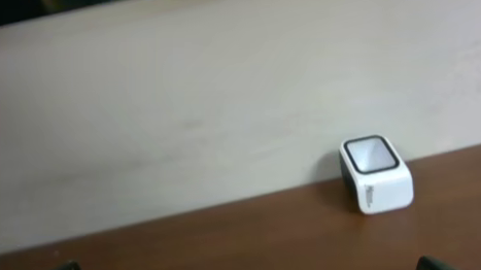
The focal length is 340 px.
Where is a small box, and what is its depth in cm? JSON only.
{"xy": [377, 176], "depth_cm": 53.5}
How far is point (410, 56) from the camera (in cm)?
59.1
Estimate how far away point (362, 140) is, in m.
0.600
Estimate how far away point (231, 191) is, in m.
0.668
